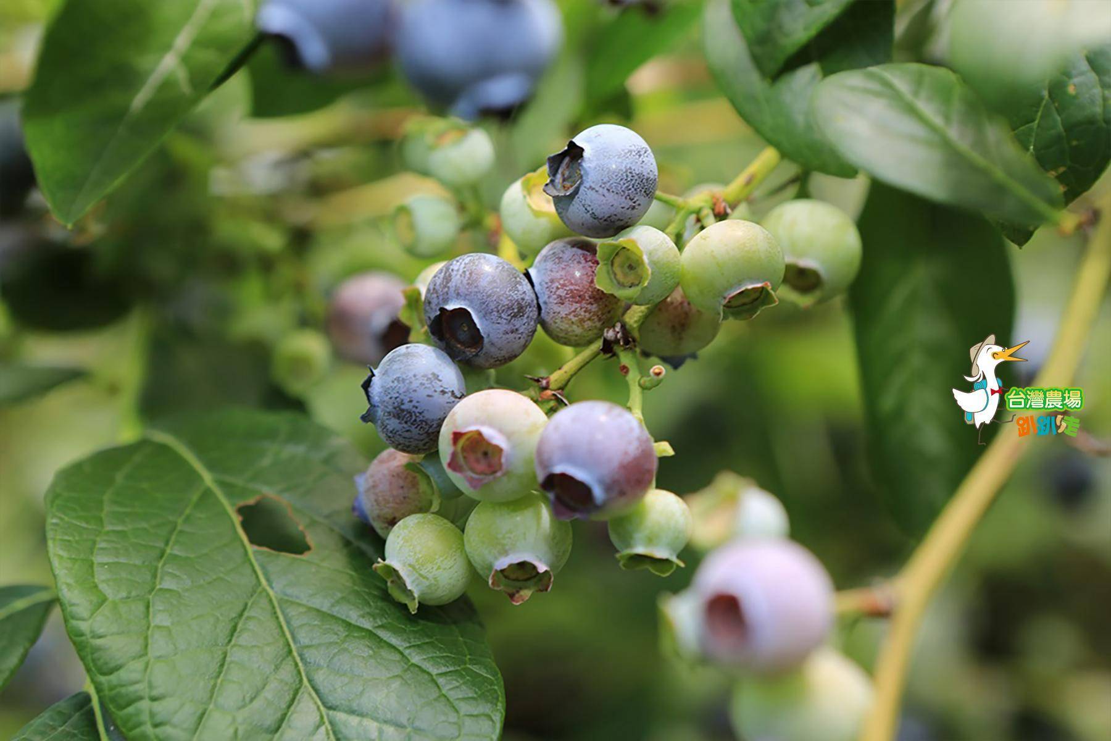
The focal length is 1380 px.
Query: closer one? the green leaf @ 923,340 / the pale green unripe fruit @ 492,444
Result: The pale green unripe fruit.
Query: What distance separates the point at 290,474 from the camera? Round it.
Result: 18 centimeters.
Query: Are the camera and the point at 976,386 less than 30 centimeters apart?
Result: Yes.
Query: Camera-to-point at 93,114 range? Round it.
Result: 18 centimeters.
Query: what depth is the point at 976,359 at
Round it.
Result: 19 centimeters.
